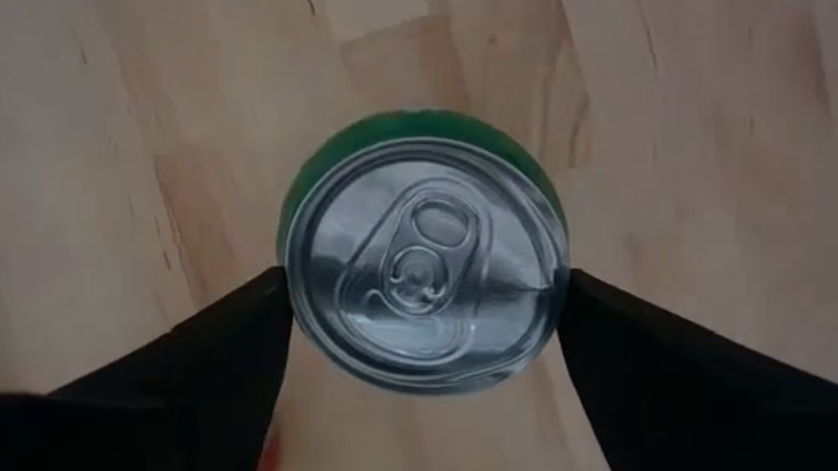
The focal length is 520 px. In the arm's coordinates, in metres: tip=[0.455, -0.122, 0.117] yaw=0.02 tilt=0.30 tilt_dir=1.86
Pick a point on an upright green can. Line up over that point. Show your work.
Upright green can: pixel (422, 268)
Going straight down, the gripper lands at: (427, 295)
Error right in the picture ≈ -0.002 m
Error up in the picture ≈ 0.008 m
Picture right, in the arm's axes = (cos(yaw), sin(yaw)) = (cos(0.02), sin(0.02)) = (1.000, 0.020)
Picture up, in the arm's axes = (-sin(yaw), cos(yaw)) = (-0.020, 1.000)
Move = error right × picture right + error up × picture up = -0.002 × (1.000, 0.020) + 0.008 × (-0.020, 1.000) = (-0.002, 0.008) m
Goal = tip + move = (0.455, -0.122) + (-0.002, 0.008) = (0.453, -0.114) m
Length of the move = √((-0.002)² + 0.008²) = 0.008 m
Lined up to begin with (within 0.02 m)? 0.008 < 0.02, so yes
